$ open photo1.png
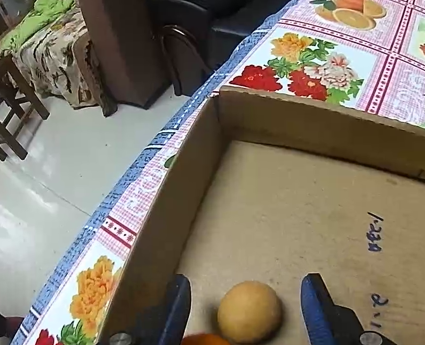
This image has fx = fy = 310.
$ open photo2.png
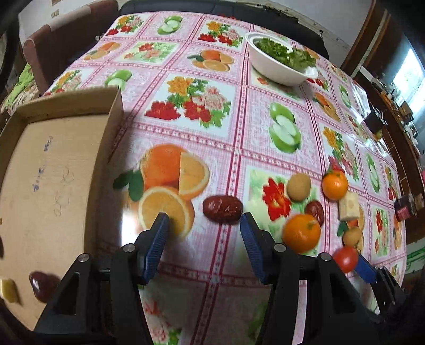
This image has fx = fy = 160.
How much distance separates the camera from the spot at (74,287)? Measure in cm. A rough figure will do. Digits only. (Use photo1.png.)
16
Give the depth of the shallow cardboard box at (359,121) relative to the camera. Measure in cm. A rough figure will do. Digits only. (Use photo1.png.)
15
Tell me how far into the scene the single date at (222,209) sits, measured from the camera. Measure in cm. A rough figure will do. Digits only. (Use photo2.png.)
12
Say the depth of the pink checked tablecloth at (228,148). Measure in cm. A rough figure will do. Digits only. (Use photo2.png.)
16
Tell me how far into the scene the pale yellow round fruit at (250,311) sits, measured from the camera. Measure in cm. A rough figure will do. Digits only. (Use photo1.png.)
11
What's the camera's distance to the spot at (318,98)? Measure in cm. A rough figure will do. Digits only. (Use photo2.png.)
25
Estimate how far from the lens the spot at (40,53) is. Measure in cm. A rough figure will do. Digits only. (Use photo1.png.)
140
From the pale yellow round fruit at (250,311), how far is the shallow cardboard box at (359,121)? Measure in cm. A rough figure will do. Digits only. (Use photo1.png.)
11
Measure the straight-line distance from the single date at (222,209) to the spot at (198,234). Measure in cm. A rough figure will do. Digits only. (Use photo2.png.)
3
